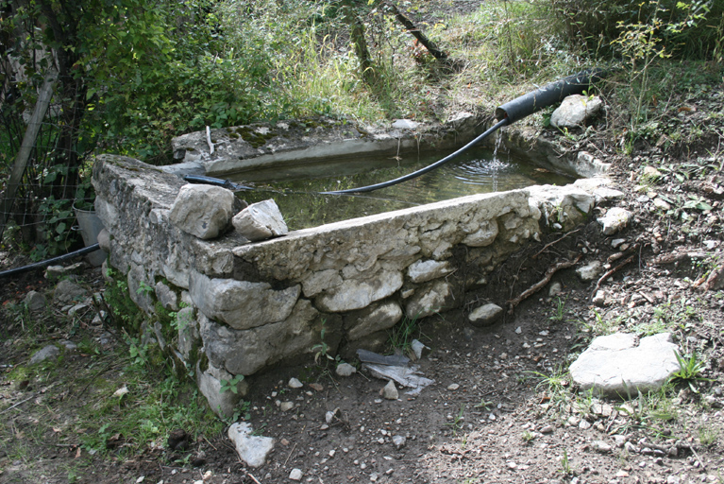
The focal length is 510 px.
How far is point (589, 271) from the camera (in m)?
2.814
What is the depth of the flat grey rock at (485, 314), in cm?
267.4
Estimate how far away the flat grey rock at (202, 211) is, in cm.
210.9
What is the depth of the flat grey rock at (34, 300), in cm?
335.7
